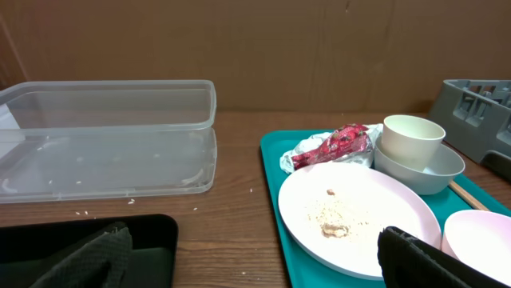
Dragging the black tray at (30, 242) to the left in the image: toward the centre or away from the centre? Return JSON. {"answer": "away from the centre"}
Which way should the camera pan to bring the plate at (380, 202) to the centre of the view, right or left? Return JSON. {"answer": "right"}
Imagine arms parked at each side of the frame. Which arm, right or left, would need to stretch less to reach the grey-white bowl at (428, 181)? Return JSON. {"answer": "right"}
